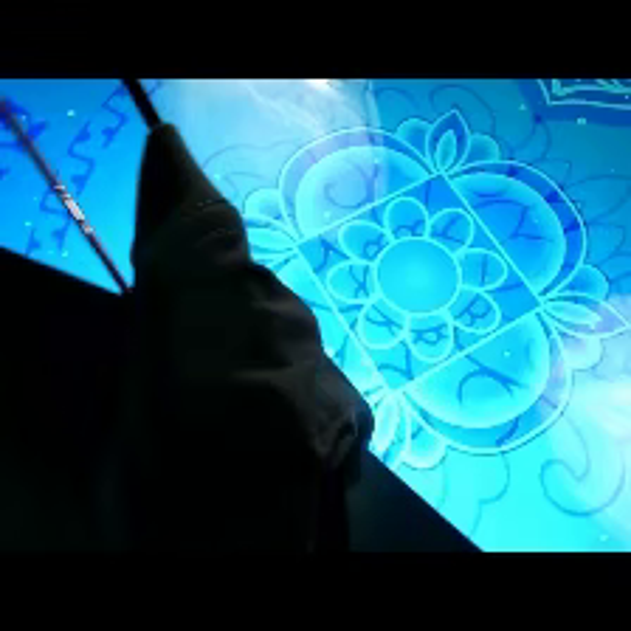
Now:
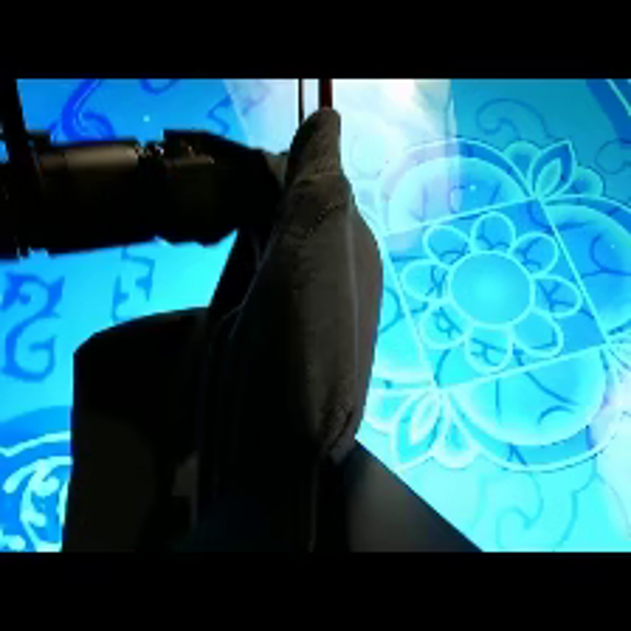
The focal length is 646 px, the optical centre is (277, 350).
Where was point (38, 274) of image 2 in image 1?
out of view
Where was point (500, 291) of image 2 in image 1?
[426, 279]
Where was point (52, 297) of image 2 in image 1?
out of view
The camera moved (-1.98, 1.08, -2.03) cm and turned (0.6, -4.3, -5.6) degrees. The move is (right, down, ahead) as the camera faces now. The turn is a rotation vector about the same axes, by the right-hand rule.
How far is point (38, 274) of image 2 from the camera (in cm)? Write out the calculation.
In image 1: out of view, so can't triangulate
Depth by eye ≈ 60.9 cm
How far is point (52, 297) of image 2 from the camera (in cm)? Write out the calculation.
In image 1: out of view, so can't triangulate
Depth by eye ≈ 60.0 cm
